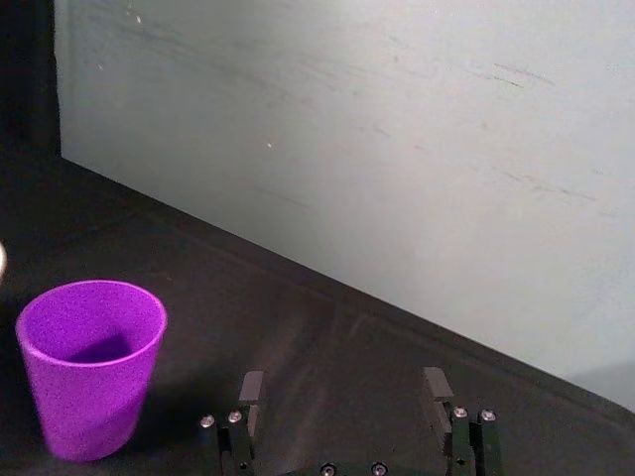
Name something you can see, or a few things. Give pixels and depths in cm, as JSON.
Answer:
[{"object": "cup", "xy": [90, 381], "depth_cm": 17.1}]

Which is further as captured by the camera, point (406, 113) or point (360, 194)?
point (360, 194)

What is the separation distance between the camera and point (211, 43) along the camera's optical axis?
0.699m

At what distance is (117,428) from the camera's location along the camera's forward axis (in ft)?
0.677

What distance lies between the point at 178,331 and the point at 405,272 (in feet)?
1.638

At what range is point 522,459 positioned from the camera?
0.981ft

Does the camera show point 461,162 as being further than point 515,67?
Yes

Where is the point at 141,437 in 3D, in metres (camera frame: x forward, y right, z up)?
(0.236, -0.107, -0.121)

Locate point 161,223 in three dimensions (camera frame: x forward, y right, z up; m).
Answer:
(0.442, -0.176, 0.017)

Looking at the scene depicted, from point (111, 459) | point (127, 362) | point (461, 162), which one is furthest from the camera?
point (461, 162)

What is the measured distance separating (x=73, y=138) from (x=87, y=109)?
0.284ft

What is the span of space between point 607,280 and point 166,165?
83.8 centimetres

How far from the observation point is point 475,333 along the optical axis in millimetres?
730

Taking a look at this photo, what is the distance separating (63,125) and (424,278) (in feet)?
2.796

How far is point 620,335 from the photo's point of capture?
0.645 metres

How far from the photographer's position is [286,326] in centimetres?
35.4

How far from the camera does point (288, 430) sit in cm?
26.5

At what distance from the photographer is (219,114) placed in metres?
0.741
